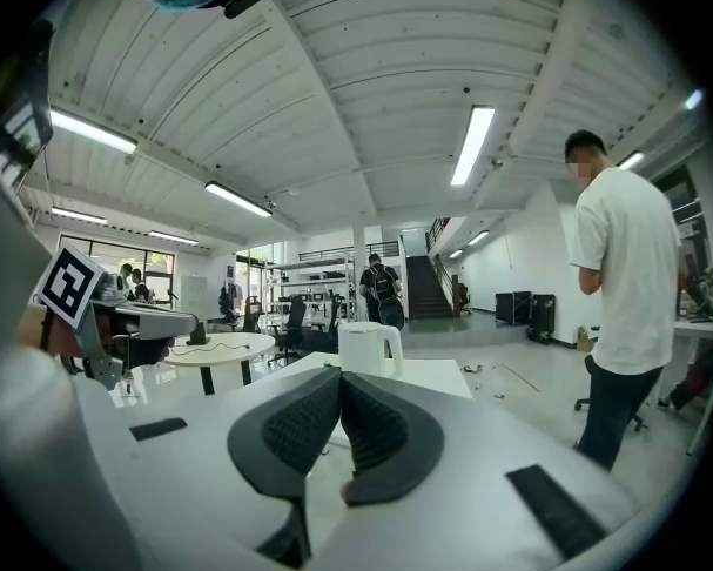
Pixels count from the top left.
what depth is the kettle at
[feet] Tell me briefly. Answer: The camera is 1.5 ft from the kettle.
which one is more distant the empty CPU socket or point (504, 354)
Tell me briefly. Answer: I can't spot any empty CPU socket.
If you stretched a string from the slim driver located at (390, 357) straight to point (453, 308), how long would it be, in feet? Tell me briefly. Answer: There isn't a slim driver in this view.
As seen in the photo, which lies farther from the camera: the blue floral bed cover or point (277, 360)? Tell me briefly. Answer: I can't find the blue floral bed cover in this picture.
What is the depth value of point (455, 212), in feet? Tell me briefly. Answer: Around 9.6 ft.
